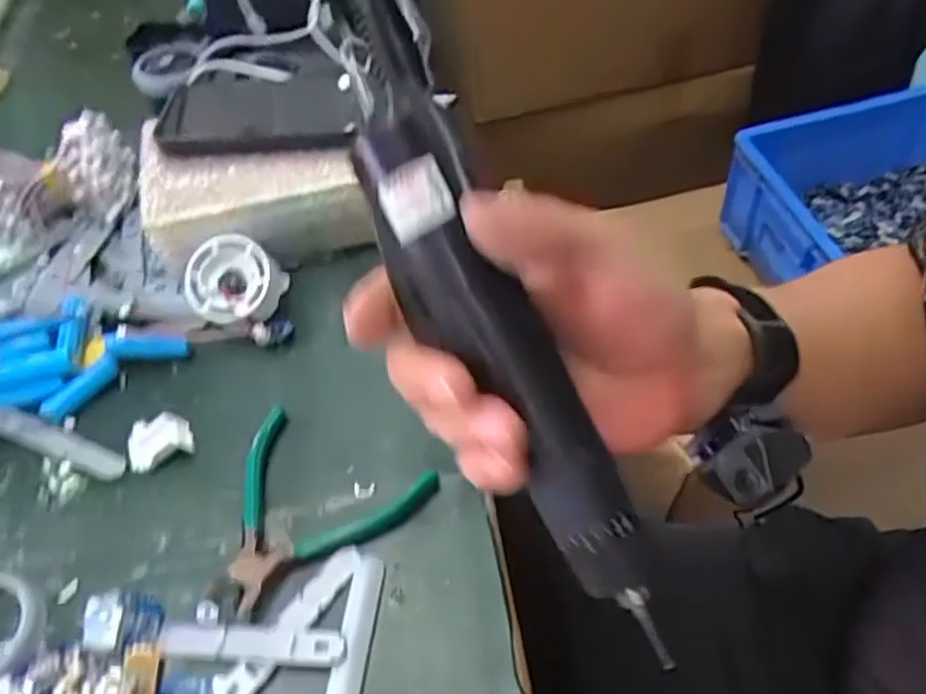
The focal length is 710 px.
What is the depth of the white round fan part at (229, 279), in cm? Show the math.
Edges: (182, 281), (289, 281)
Actual size across the view ≈ 7.1 cm
Size in pixels = 289 − 182 = 107 px
Distance = focal length × actual size / size in pixels = 710 × 7.1 / 107 = 47.1 cm
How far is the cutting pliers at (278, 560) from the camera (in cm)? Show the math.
Edges: (237, 618), (437, 474)
Actual size across the view ≈ 13.7 cm
Size in pixels = √((437 − 237)² + (618 − 474)²) = 246 px
Distance = focal length × actual size / size in pixels = 710 × 13.7 / 246 = 39.5 cm
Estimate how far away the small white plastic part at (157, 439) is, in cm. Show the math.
Edges: (127, 454), (192, 430)
Actual size across the view ≈ 4.1 cm
Size in pixels = √((192 − 127)² + (454 − 430)²) = 69 px
Distance = focal length × actual size / size in pixels = 710 × 4.1 / 69 = 42.2 cm
